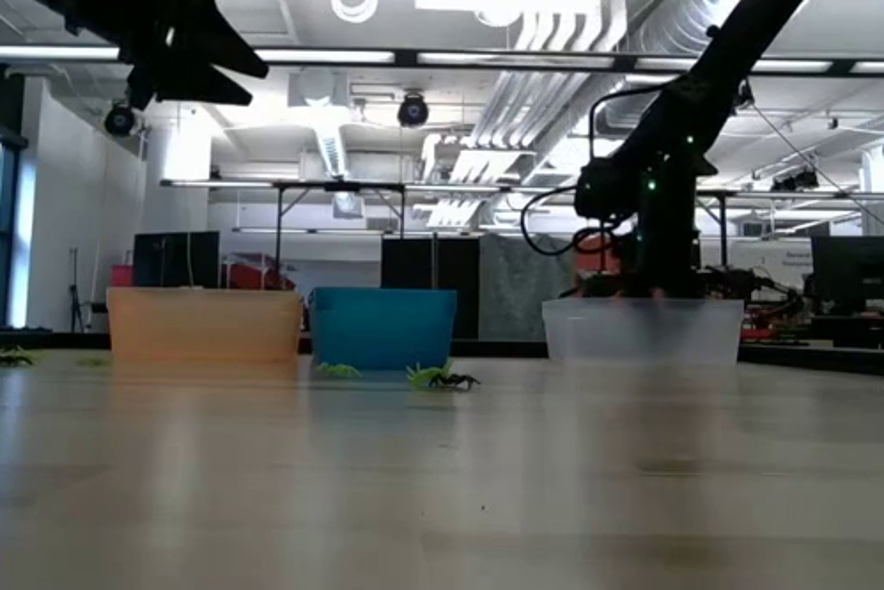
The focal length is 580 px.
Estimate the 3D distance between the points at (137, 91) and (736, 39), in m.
0.562
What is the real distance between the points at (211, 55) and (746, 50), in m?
0.500
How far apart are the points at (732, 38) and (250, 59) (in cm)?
46.3
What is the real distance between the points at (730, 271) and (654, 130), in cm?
17.5
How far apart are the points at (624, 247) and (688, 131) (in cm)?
15.1
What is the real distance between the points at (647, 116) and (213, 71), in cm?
44.6
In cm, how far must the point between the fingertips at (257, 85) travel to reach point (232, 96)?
2.7
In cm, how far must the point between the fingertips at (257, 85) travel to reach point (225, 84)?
3.3
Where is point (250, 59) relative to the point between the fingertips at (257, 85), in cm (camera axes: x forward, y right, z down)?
-3.1, 0.1, -1.1
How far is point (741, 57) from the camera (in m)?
0.562
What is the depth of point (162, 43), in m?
0.468
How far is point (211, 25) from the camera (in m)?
0.440
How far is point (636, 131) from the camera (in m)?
0.621
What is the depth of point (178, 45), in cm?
42.3
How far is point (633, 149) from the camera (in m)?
0.627
